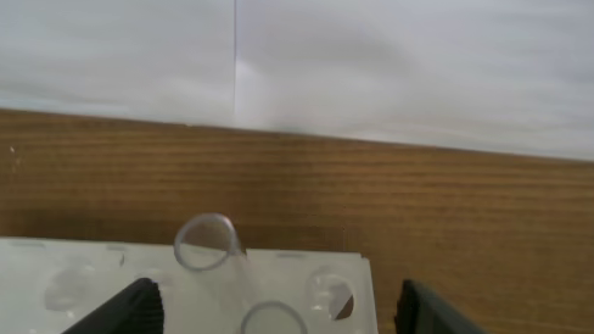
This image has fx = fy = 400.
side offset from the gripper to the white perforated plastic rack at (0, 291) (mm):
89 left
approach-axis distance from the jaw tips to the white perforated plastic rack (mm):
19
